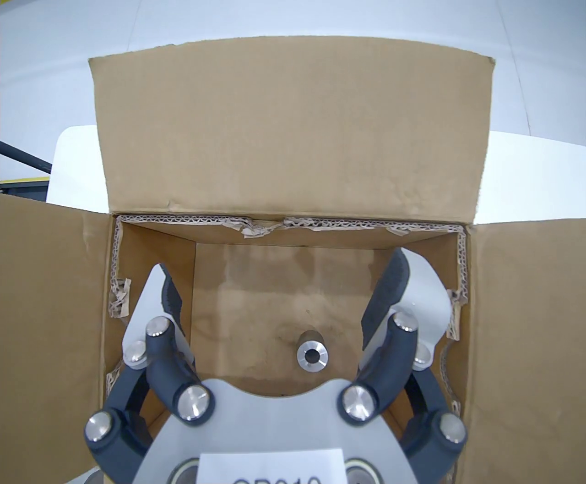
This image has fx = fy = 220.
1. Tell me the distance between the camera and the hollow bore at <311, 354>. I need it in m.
That's 0.290 m.
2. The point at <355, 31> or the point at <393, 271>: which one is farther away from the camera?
The farther one is the point at <355, 31>.
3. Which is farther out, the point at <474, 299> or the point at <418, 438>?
The point at <474, 299> is the farther one.
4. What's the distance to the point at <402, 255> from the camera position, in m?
Looks like 0.097 m.
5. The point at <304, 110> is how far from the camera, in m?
It's about 0.157 m away.
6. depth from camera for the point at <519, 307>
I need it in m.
Roughly 0.158 m from the viewpoint.
